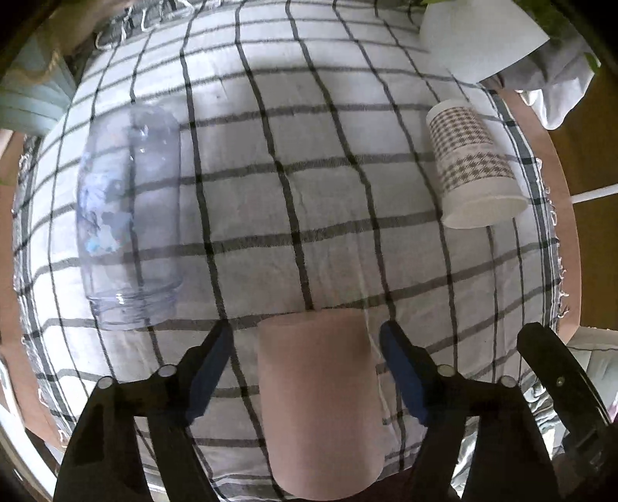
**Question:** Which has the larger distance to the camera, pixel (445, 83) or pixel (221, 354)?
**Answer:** pixel (445, 83)

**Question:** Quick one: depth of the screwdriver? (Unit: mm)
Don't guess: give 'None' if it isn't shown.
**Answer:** None

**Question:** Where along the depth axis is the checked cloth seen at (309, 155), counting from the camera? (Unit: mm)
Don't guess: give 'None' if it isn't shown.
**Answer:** 158 millimetres

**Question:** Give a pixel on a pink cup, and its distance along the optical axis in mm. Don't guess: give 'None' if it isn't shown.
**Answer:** (321, 406), 101 millimetres

